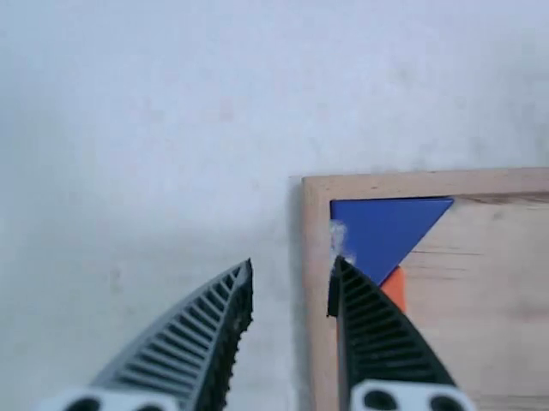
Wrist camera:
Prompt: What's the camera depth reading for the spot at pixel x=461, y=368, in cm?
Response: Roughly 13.7 cm from the viewpoint.

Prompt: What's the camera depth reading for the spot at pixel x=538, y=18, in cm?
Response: Roughly 14.8 cm from the viewpoint.

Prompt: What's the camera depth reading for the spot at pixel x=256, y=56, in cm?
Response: Roughly 14.8 cm from the viewpoint.

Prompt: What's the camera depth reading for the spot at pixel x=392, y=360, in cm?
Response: Roughly 8.9 cm from the viewpoint.

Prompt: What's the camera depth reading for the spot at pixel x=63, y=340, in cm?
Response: Roughly 14.0 cm from the viewpoint.

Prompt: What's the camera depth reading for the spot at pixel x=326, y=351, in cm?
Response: Roughly 13.3 cm from the viewpoint.

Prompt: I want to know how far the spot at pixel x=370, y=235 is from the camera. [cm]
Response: Roughly 13.3 cm.

